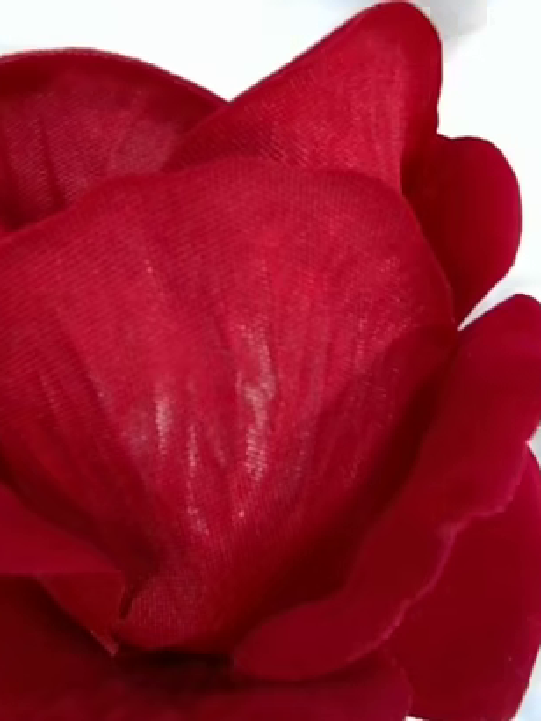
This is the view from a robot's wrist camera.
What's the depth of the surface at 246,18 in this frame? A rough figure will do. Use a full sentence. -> The surface at 246,18 sits 16 cm from the camera.
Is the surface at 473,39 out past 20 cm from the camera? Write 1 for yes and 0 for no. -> 0
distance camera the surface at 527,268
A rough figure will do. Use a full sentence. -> The camera sees the surface at 527,268 at a depth of 17 cm.
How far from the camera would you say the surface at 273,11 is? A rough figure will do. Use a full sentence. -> In camera coordinates, the surface at 273,11 has a depth of 16 cm.
